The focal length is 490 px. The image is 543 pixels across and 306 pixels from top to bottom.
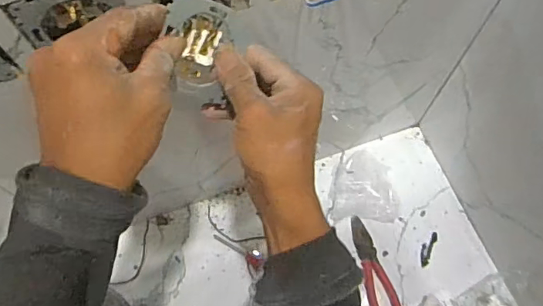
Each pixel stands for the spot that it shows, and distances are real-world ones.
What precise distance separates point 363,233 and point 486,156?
217 mm

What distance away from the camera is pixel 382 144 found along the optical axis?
2.788 ft

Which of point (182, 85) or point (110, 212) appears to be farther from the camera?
point (182, 85)

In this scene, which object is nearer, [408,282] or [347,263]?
[347,263]

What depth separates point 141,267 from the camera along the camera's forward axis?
29.81 inches

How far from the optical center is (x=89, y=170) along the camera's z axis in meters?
0.28

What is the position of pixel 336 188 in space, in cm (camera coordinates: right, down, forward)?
(10.8, 6.0, 80.6)

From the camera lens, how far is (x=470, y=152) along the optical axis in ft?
2.38

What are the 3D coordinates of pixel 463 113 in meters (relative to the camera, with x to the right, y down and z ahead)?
(0.278, -0.057, 0.707)

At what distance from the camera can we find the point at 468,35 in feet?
2.06

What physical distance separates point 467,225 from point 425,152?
0.14 m

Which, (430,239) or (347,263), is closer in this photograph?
(347,263)

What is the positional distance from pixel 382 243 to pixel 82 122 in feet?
1.96

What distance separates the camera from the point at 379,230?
30.78 inches

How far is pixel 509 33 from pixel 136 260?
0.60m

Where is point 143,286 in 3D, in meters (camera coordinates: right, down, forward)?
(-0.198, 0.205, 0.746)

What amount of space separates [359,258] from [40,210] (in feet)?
1.87

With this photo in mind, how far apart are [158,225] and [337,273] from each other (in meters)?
0.48

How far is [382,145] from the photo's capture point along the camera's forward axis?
84.8cm

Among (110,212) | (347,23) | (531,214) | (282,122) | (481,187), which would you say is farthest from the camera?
(481,187)

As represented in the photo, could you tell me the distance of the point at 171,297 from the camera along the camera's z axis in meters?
0.75

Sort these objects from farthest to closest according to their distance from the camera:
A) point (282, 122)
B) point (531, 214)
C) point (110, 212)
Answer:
point (531, 214) → point (282, 122) → point (110, 212)

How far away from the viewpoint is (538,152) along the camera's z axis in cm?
58.3
